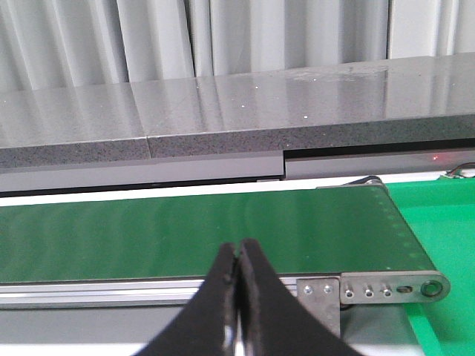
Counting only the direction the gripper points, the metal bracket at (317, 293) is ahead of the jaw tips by 14.5 centimeters.
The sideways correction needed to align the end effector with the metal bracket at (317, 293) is 6.2 centimeters to the right.
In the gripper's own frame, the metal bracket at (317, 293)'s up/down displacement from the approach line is 12.7 centimeters down.
